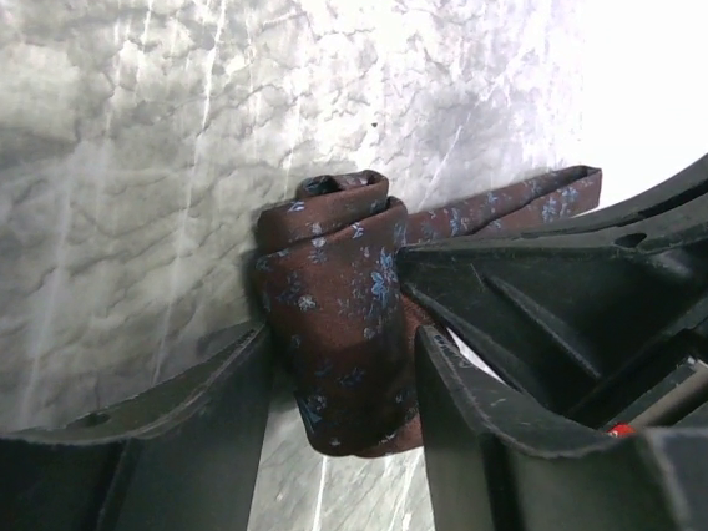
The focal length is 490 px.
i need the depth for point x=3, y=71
92 mm.
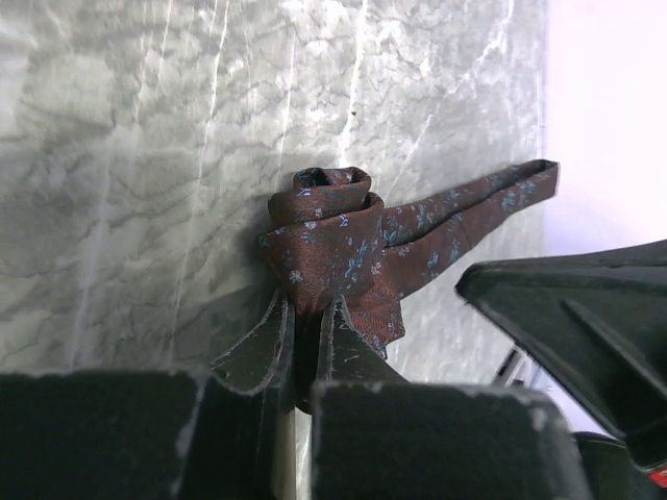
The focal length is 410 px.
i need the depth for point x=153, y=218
124 mm.
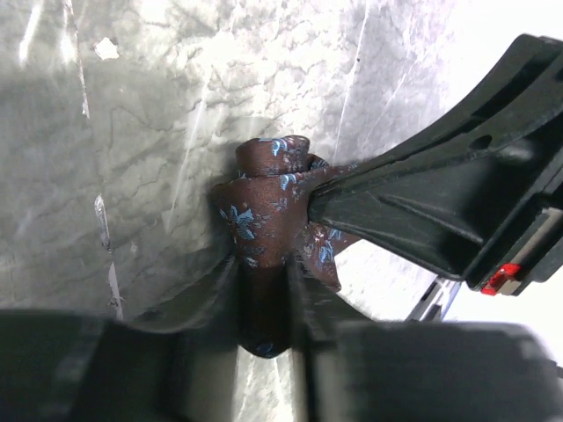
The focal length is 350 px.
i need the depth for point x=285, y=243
133 mm.
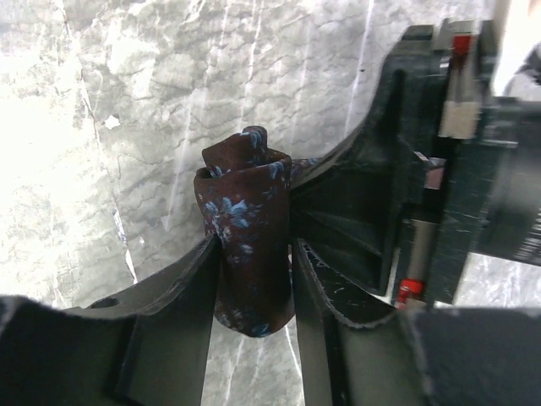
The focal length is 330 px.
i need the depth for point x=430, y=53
89 mm.
